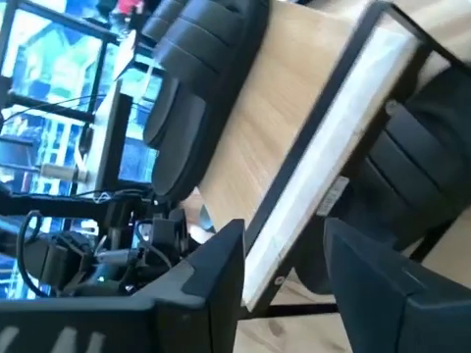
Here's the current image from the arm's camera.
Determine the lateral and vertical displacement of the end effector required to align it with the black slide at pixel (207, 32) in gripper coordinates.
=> left 5.7 centimetres; up 7.8 centimetres
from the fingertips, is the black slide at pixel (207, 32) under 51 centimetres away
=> yes
